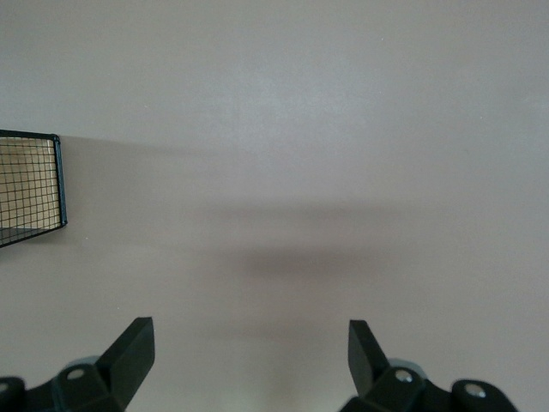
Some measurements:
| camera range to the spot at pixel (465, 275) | 0.568 metres |
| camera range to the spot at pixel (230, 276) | 0.583 metres |
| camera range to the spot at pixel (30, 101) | 0.543 metres |
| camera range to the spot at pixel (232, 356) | 0.610 metres |
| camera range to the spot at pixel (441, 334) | 0.588 metres |
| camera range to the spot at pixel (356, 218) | 0.558 metres |
